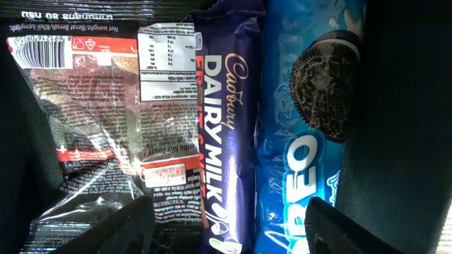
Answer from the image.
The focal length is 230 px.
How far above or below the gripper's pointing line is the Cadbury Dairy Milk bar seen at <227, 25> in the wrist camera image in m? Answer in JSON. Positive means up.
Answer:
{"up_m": 0.068}
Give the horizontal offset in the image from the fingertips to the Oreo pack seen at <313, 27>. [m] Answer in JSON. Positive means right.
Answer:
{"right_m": 0.032}
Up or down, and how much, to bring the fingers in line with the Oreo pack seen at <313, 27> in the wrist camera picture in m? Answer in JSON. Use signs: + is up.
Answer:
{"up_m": 0.068}
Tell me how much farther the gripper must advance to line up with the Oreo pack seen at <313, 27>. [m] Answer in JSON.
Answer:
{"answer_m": 0.019}
